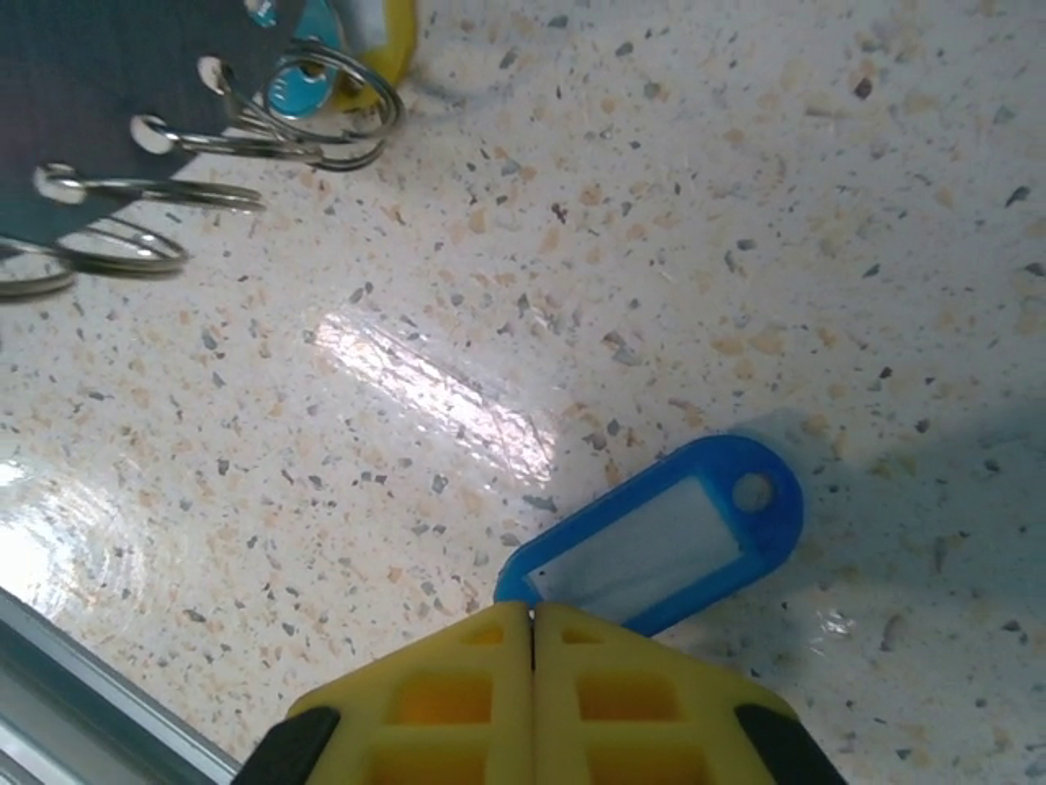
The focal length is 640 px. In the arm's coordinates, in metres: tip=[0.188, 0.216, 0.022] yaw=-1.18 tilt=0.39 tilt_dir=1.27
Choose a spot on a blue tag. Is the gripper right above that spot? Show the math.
Blue tag: at (710, 519)
Going straight down, the gripper lands at: (560, 590)
Offset right in the image ≈ 0.023 m
Offset up in the image ≈ 0.017 m
Image right, in the arm's axes = (cos(yaw), sin(yaw)) = (cos(-1.18), sin(-1.18)) = (0.381, -0.925)
Image up, in the arm's axes = (-sin(yaw), cos(yaw)) = (0.925, 0.381)
Move = offset right · image right + offset up · image up = 0.023 · (0.381, -0.925) + 0.017 · (0.925, 0.381) = (0.024, -0.015) m
Target = tip + move = (0.188, 0.216) + (0.024, -0.015) = (0.212, 0.201) m
Distance to move = √(0.024² + (-0.015)²) = 0.028 m
Lined up (within 0.02 m)? 0.028 ≥ 0.02, so no
